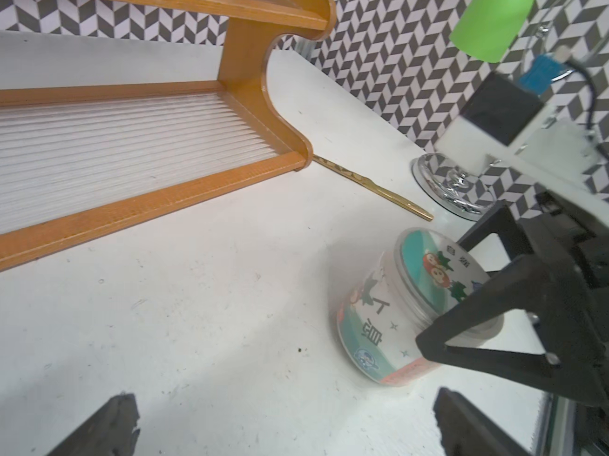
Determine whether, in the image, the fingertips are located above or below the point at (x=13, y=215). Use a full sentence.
The fingertips appear below the point at (x=13, y=215) in the image.

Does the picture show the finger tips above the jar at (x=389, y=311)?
No.

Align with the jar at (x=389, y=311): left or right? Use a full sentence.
For alignment with the jar at (x=389, y=311), the direction of travel is right.

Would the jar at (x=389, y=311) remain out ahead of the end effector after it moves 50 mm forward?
Yes.

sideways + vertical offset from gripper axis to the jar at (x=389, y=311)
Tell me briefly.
Go 83 mm to the right and 57 mm down.

